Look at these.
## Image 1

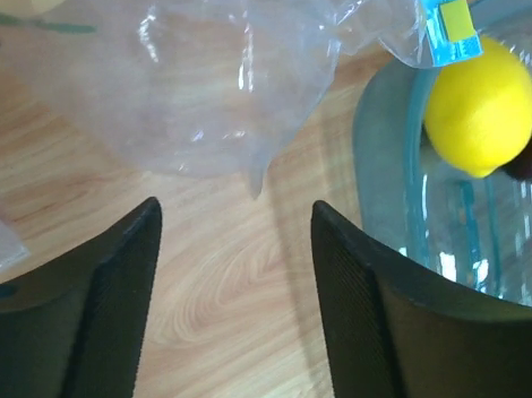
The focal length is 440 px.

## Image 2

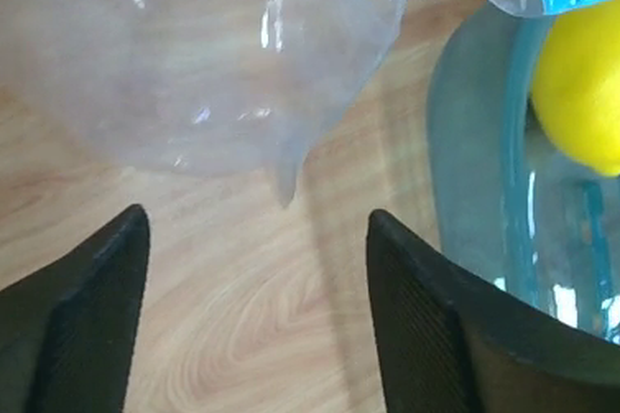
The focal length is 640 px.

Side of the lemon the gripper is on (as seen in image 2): left
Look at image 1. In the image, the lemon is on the right.
